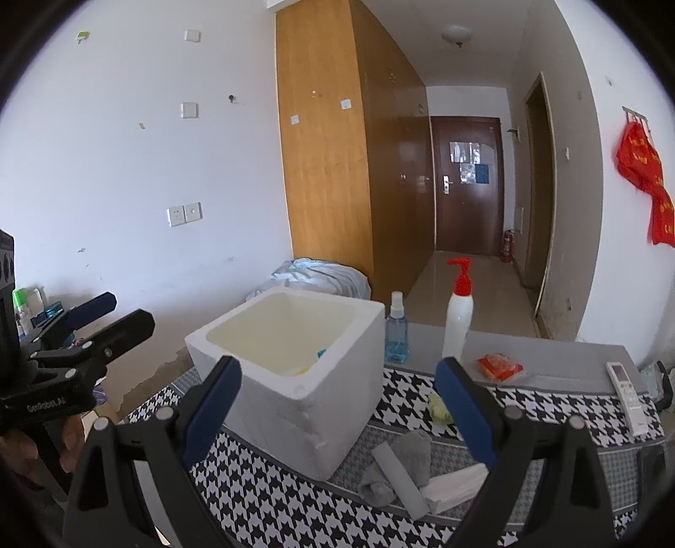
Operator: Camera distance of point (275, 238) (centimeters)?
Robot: 158.8 centimeters
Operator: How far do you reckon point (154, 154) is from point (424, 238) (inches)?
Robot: 108.2 inches
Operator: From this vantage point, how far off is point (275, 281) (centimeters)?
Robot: 153.4 centimeters
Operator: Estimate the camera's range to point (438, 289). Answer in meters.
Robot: 2.440 meters
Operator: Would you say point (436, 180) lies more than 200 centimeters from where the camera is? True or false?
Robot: true
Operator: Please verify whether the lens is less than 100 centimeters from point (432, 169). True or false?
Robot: false
